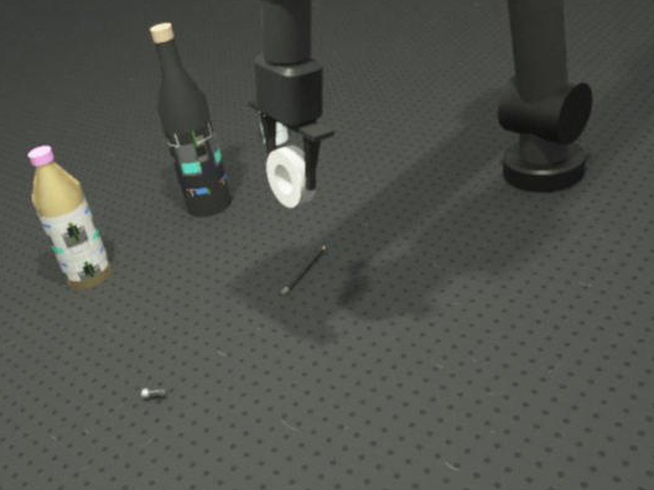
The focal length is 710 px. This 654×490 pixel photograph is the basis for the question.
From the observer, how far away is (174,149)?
3.515 ft

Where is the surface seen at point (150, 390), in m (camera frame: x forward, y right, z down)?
(0.810, -0.205, 0.169)

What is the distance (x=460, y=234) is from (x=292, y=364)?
31.5 cm

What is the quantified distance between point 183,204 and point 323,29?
0.85 m

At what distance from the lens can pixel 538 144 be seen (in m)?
1.03

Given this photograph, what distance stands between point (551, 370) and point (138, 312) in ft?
1.72

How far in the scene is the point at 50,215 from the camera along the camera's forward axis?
0.94 meters

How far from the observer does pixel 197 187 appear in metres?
1.10

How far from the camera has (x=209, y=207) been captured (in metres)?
1.12

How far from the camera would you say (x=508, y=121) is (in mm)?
1034

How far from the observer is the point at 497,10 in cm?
172.2

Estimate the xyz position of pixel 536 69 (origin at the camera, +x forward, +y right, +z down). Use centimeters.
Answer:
(95.7, 27.2, -22.9)

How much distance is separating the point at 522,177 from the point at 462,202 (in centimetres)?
8.8

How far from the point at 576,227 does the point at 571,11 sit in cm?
85.4

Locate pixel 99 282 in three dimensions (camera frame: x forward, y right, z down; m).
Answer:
(1.020, -0.335, 0.056)

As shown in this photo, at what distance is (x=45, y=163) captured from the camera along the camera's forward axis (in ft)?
3.03

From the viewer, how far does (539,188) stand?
1.04m

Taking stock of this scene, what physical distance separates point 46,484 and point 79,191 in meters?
0.41
